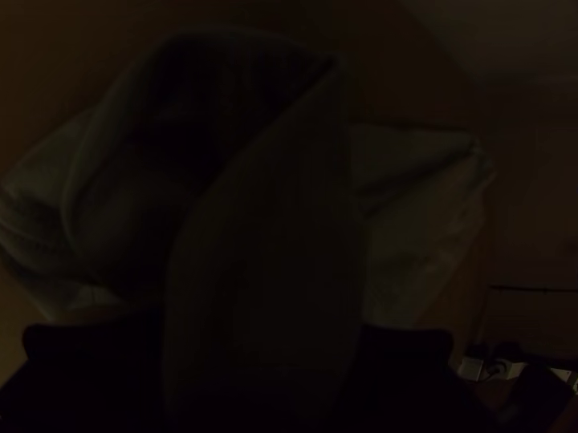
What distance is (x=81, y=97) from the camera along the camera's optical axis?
0.08m

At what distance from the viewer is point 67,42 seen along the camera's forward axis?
0.07 metres

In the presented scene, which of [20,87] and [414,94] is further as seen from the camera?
[414,94]

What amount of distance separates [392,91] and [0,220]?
284 mm

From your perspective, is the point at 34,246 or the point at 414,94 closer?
the point at 34,246

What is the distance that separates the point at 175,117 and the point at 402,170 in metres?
0.15

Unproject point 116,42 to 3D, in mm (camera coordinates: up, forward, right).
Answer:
(78, 86, -71)

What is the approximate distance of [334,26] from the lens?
182 mm

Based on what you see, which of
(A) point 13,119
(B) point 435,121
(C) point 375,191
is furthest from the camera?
(B) point 435,121

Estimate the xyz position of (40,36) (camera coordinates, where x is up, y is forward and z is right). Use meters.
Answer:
(0.082, 0.063, -0.101)

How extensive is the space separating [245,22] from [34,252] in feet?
0.50

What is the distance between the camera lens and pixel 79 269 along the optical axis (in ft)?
0.23

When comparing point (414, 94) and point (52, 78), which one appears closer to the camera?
point (52, 78)

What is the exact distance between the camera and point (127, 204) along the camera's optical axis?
0.07 metres

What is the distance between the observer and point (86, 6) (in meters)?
0.07

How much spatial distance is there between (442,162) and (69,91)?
256mm

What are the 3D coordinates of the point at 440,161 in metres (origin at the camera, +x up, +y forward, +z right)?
(0.046, 0.208, 0.131)

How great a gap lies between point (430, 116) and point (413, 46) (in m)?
0.11

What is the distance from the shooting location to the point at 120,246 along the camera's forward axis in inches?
2.91

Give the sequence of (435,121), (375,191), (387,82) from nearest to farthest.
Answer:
(375,191), (387,82), (435,121)

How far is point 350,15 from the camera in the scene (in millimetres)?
202

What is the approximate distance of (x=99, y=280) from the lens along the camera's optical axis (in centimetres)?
7.3

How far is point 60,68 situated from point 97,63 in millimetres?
17
